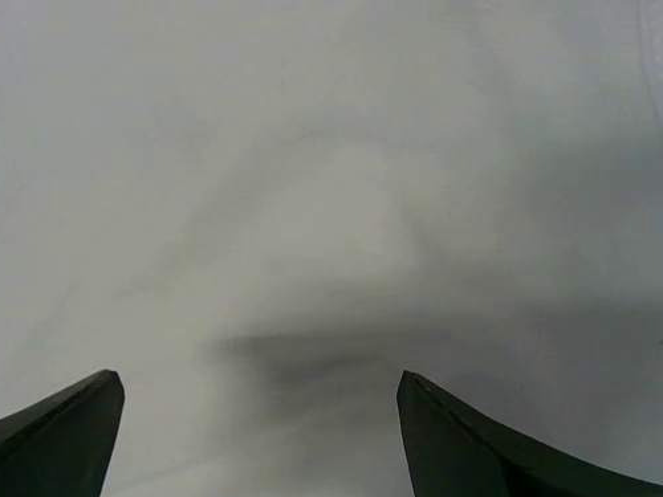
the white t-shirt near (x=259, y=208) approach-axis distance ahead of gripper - 6.0cm
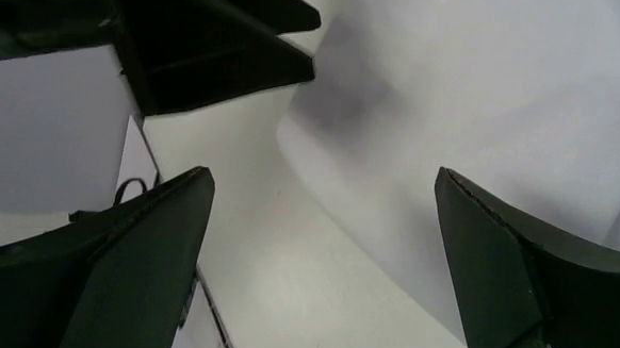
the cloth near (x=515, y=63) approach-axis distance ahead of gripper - 10.3cm
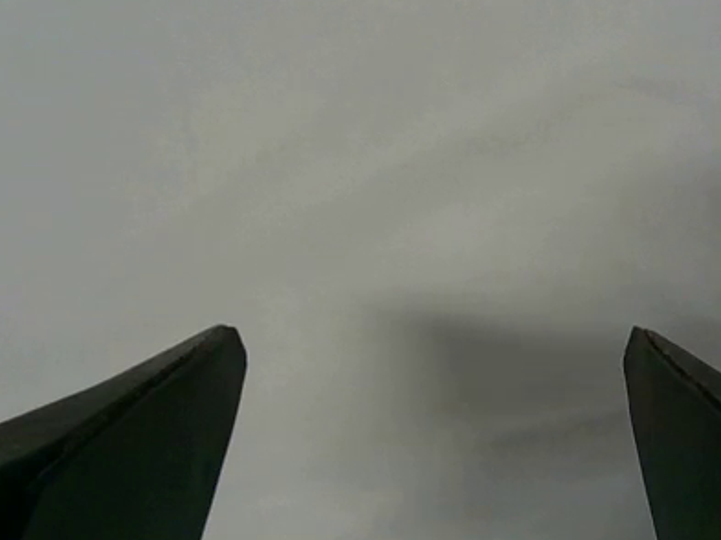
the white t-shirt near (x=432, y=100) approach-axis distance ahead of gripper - 8.2cm
